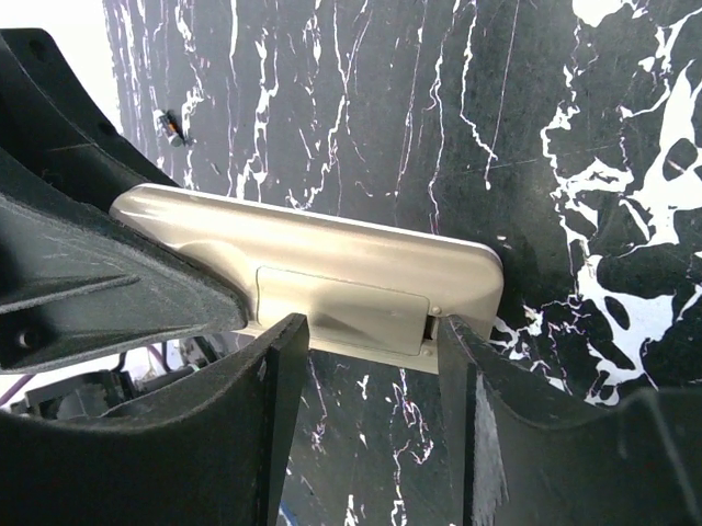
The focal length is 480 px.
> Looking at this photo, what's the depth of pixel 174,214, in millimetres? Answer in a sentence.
Pixel 174,214 appears at a camera distance of 158 mm.
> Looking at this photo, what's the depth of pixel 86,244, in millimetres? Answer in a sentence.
Pixel 86,244 appears at a camera distance of 151 mm.
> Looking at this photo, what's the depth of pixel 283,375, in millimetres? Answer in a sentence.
Pixel 283,375 appears at a camera distance of 117 mm.
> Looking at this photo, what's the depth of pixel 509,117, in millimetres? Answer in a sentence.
Pixel 509,117 appears at a camera distance of 141 mm.
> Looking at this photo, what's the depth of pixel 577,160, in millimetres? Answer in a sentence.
Pixel 577,160 appears at a camera distance of 125 mm.
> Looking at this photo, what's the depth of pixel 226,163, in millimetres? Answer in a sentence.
Pixel 226,163 appears at a camera distance of 339 mm.
